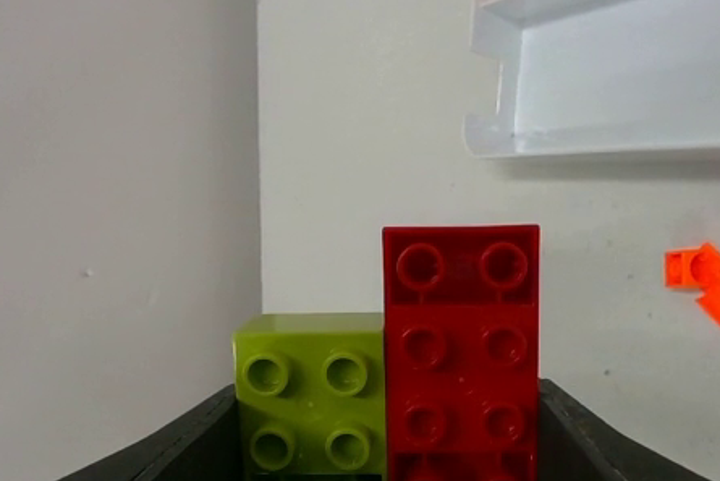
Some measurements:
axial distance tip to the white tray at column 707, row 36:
0.174 m.
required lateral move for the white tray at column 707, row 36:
Right.
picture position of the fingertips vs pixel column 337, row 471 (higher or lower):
Higher.
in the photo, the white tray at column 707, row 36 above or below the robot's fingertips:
Above.
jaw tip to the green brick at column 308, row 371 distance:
0.026 m.
